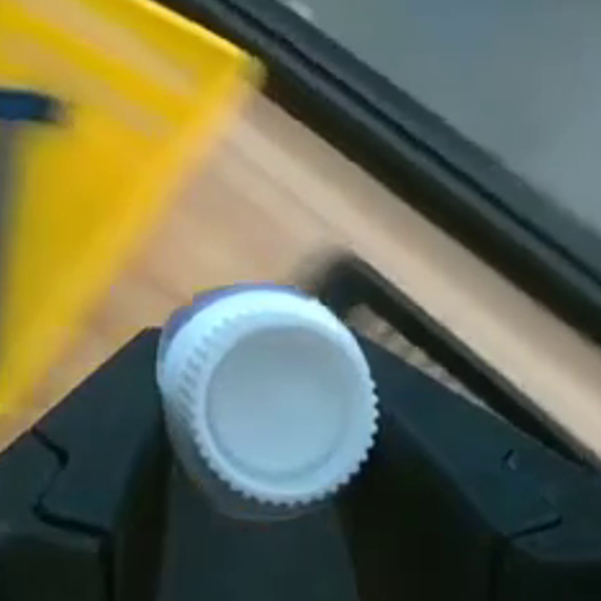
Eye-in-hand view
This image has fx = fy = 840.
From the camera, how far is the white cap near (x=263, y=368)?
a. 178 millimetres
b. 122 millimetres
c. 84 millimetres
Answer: c
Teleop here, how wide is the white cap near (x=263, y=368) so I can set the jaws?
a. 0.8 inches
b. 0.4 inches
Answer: a
